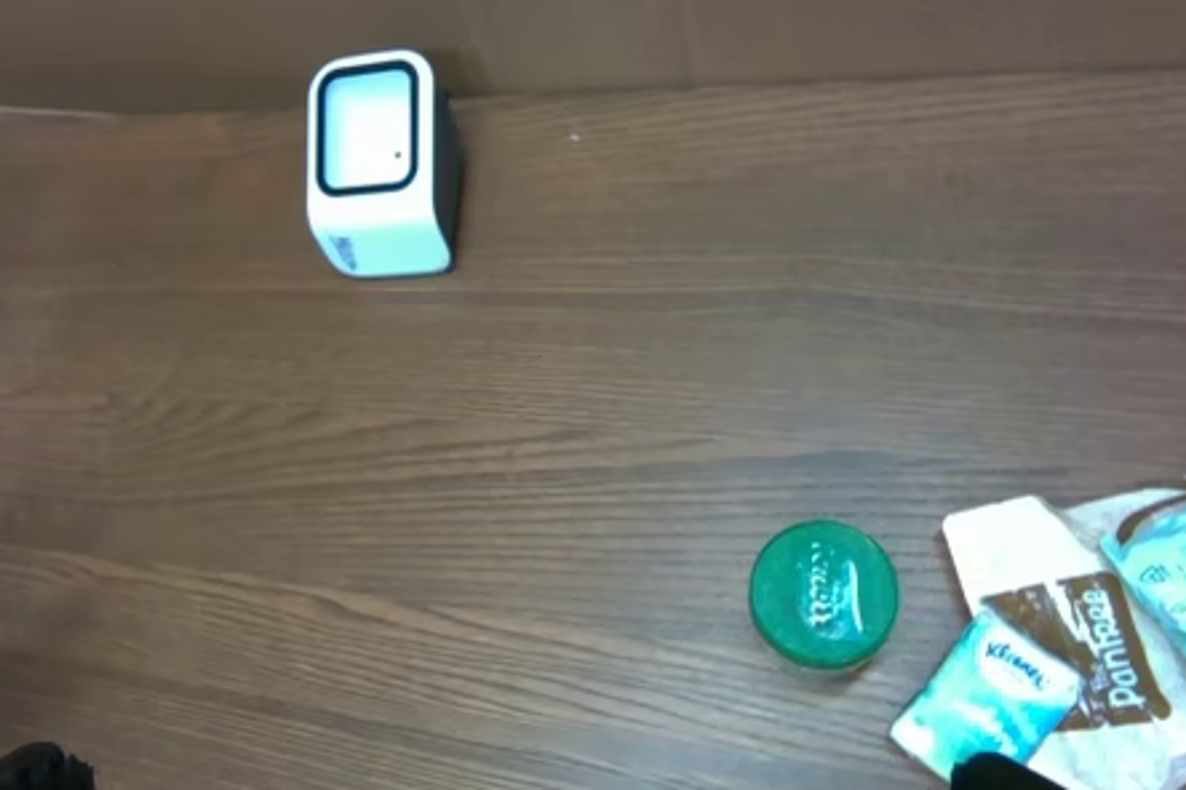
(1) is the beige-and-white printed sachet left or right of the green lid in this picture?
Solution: Right
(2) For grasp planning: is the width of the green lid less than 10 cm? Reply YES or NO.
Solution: YES
